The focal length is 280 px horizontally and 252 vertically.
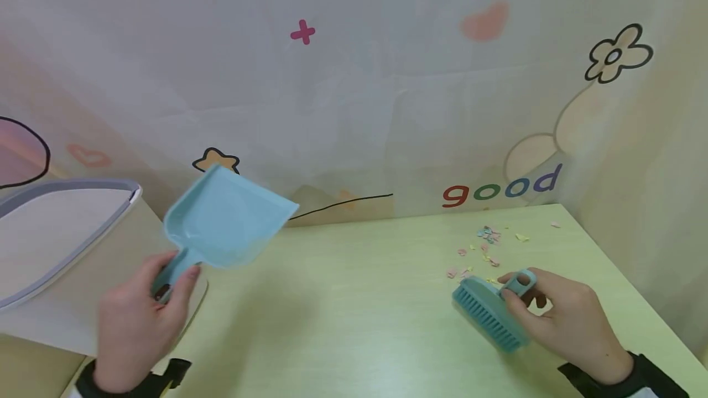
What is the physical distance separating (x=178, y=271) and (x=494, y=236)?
59.4 centimetres

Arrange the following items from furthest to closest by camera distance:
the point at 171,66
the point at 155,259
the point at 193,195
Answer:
1. the point at 171,66
2. the point at 193,195
3. the point at 155,259

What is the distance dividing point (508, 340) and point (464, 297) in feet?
0.280

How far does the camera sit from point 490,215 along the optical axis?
0.665 metres

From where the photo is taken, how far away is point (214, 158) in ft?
1.742

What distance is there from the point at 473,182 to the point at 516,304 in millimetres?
328

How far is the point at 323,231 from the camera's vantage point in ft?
2.186

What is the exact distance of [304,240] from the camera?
650mm

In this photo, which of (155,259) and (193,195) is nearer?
(155,259)

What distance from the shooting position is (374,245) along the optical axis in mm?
633

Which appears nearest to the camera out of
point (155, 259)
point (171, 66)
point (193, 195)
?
point (155, 259)

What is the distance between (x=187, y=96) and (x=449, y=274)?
59.5 cm

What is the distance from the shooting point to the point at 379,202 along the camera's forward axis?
64.3 centimetres

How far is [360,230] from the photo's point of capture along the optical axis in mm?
660

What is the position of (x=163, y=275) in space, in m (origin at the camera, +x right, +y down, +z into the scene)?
(-0.217, 0.098, 0.331)

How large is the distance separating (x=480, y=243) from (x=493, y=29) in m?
0.435

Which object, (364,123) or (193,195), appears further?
(364,123)

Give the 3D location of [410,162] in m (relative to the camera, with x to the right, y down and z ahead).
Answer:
(0.125, -0.083, 0.571)

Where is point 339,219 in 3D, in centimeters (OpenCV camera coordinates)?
(-2.3, 5.1, 66.6)

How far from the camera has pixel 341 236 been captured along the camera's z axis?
655 mm

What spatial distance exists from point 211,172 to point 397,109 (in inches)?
12.77

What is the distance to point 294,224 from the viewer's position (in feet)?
2.181
